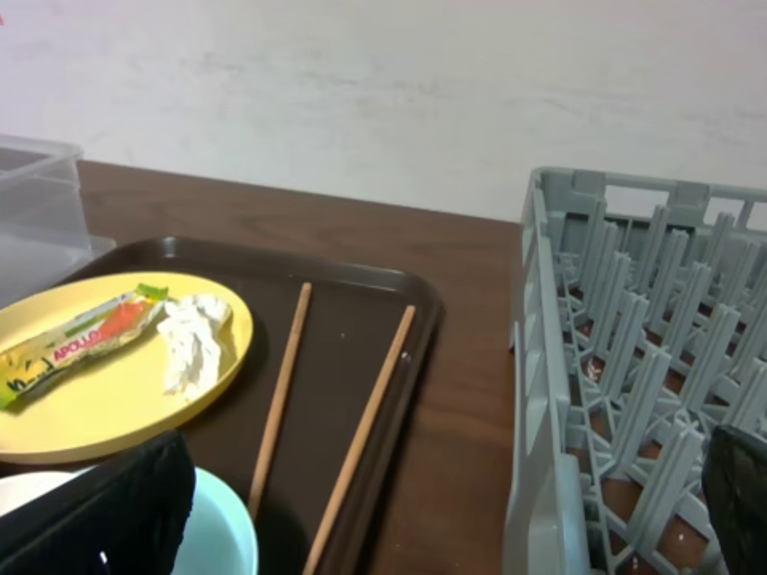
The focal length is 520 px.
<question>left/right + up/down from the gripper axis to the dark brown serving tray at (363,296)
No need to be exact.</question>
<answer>7cm to the left and 12cm down</answer>
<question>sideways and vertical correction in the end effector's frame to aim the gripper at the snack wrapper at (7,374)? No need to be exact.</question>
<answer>27cm to the left and 11cm down</answer>
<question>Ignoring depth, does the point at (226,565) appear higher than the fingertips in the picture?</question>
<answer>No</answer>
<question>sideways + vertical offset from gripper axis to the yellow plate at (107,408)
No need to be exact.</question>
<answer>20cm to the left and 13cm down</answer>
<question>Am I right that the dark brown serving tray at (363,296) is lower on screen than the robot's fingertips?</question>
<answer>No</answer>
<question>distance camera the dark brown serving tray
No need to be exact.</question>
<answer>Roughly 44cm</answer>
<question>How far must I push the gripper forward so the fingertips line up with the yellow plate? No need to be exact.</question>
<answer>Roughly 18cm</answer>
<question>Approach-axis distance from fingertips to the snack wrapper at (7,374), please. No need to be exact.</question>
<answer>Roughly 19cm</answer>
